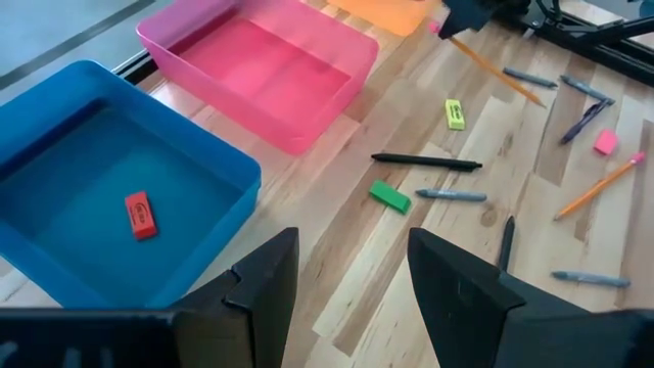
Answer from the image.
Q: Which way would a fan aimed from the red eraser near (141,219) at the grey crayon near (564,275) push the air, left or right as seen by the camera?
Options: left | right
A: right
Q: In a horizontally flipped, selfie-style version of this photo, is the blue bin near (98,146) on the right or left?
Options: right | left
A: right
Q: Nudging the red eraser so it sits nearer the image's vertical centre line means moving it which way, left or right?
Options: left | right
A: right
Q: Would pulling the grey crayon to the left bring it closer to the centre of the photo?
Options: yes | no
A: yes
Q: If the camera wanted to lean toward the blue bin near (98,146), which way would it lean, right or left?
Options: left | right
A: left
